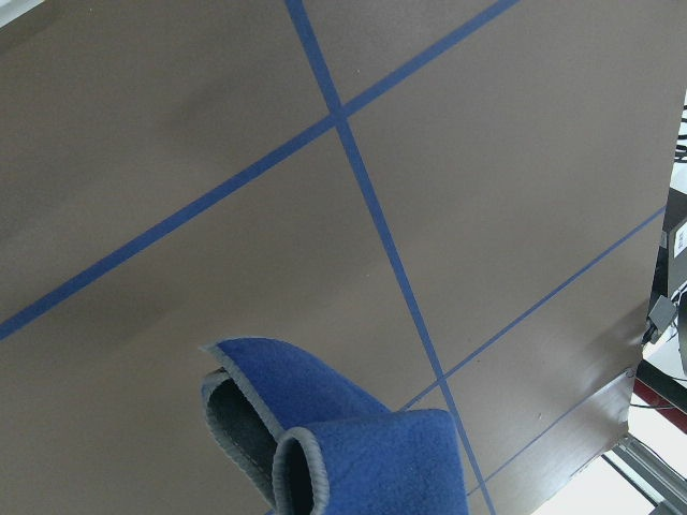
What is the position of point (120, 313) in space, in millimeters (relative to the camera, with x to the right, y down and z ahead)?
(-156, 37, 349)

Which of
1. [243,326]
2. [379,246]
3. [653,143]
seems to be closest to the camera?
[243,326]

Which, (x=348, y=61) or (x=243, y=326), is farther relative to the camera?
(x=243, y=326)

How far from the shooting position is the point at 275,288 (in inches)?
16.13

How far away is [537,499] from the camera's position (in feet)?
3.872

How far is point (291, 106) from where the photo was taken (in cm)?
33.3

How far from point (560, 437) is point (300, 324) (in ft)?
2.641

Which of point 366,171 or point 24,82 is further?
point 366,171

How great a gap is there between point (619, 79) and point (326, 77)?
13.14 inches

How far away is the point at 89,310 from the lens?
1.100 ft

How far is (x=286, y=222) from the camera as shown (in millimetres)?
380

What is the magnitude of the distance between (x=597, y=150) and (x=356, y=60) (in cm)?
33.4

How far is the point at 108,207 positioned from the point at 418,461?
23.3cm

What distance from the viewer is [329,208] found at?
1.292 ft

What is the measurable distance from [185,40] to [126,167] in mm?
82

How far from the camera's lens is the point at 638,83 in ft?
1.688

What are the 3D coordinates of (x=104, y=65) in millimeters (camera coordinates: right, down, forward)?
(-128, -104, 265)

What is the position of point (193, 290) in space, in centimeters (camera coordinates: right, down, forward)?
(-11.1, 2.2, 36.9)

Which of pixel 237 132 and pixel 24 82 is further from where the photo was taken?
pixel 237 132

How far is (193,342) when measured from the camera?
0.395 meters

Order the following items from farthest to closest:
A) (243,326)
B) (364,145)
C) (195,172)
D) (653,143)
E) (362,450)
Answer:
1. (653,143)
2. (243,326)
3. (364,145)
4. (195,172)
5. (362,450)

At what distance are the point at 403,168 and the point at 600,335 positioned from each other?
59.8 centimetres

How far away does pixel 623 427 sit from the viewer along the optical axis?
1236mm
